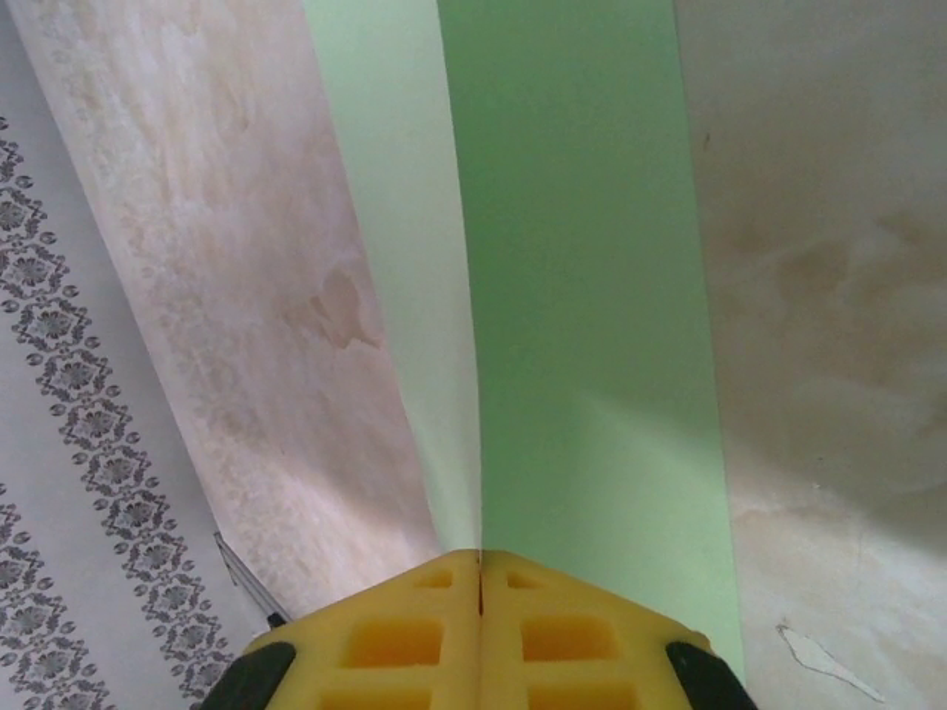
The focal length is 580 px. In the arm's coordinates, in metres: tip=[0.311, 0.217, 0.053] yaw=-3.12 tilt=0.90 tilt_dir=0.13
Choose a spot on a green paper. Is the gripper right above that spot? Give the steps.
Green paper: at (607, 488)
Where the gripper would land: (636, 473)
Gap right in the image ≈ -0.005 m
Gap up in the image ≈ -0.008 m
Image right, in the arm's axes = (cos(yaw), sin(yaw)) = (cos(-3.12), sin(-3.12)) = (-1.000, -0.022)
Image up, in the arm's axes = (-sin(yaw), cos(yaw)) = (0.022, -1.000)
Move = gap right · image right + gap up · image up = -0.005 · (-1.000, -0.022) + (-0.008) · (0.022, -1.000) = (0.005, 0.008) m
New position = tip + move = (0.311, 0.217) + (0.005, 0.008) = (0.316, 0.225) m
Distance to move = √(0.005² + 0.008²) = 0.009 m
Lined up (within 0.02 m)? 0.009 < 0.02, so yes
